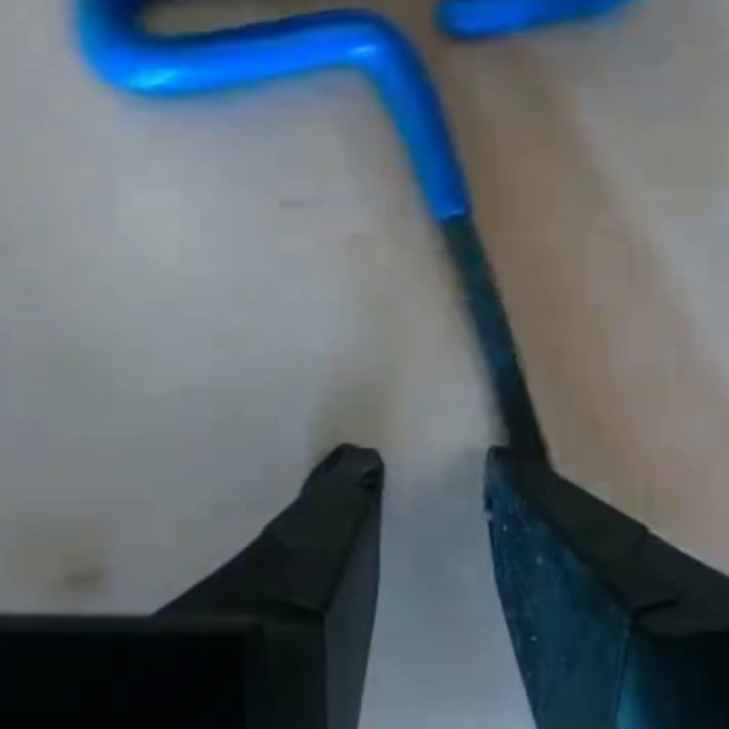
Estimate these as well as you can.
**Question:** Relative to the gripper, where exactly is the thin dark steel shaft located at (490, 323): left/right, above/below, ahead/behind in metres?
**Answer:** Roughly 0.007 m right, 0.026 m up and 0.004 m forward.

